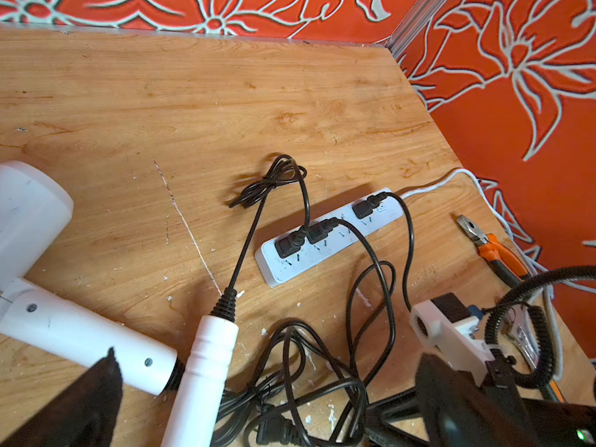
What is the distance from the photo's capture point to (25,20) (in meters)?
0.31

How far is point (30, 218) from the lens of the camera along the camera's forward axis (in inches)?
7.72

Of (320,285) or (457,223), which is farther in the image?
(457,223)

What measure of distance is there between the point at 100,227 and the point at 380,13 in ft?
2.13

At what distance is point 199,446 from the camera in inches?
8.47

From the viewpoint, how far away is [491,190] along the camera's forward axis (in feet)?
2.21

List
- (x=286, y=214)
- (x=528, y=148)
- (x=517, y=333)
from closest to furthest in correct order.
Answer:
(x=286, y=214), (x=517, y=333), (x=528, y=148)

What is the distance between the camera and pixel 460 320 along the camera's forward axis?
0.909 ft

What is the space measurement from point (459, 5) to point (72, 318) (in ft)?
2.65

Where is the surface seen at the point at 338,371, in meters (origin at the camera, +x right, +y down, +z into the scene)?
(0.040, 0.144, 0.329)

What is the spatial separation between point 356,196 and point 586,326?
50.9 cm

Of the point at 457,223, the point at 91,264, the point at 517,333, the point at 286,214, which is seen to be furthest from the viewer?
the point at 457,223

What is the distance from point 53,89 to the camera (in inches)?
11.41

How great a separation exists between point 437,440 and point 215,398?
0.608 ft

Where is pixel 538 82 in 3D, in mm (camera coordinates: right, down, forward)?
(427, -238, 569)

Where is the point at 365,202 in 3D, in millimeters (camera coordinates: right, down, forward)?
(83, -27, 389)

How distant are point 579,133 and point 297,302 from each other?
56.3 cm

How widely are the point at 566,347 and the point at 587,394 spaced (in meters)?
0.06

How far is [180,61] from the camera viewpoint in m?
0.39

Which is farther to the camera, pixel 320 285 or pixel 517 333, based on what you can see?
pixel 517 333

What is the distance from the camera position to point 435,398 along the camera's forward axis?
93 mm

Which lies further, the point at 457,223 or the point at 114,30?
the point at 457,223

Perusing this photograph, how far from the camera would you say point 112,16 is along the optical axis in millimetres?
360
